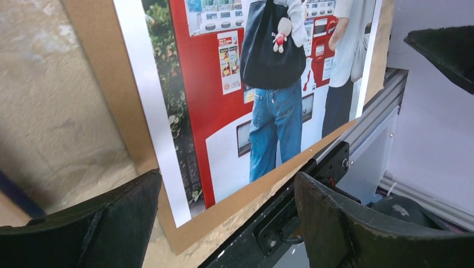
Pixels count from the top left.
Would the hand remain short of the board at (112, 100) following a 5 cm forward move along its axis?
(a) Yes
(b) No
(b)

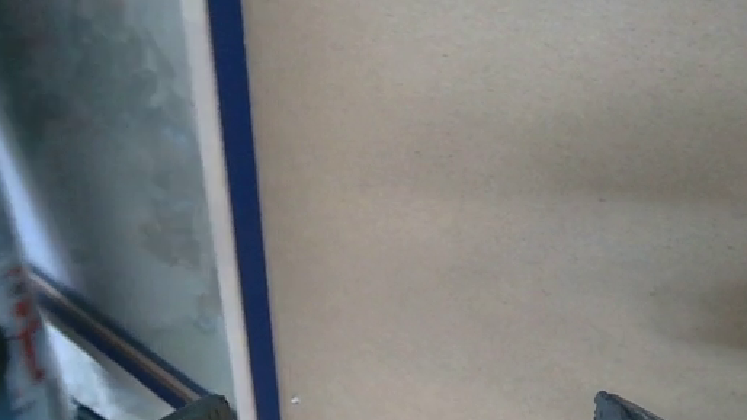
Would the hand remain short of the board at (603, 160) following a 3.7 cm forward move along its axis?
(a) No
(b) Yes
(b)

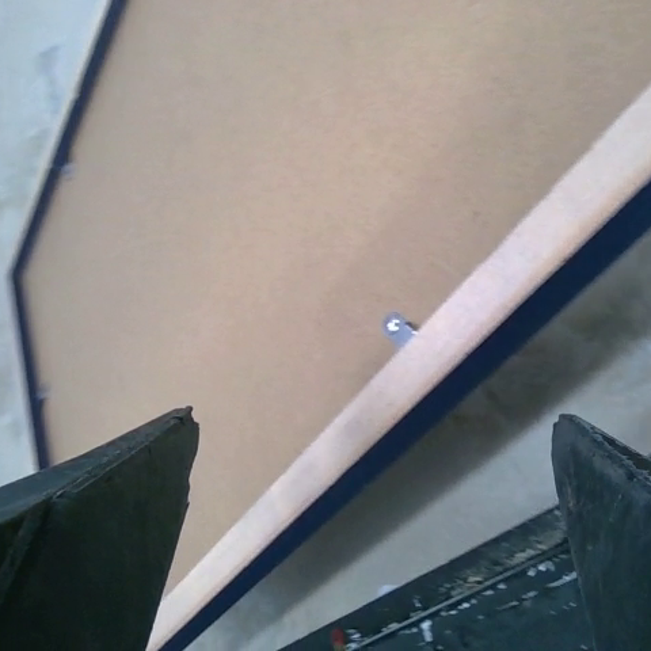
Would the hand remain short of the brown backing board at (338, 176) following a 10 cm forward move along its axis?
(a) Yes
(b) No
(a)

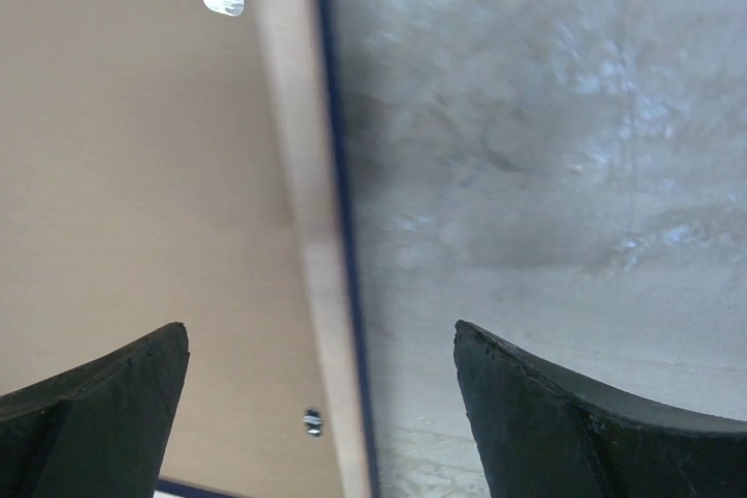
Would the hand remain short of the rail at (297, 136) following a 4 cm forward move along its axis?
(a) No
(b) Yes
(b)

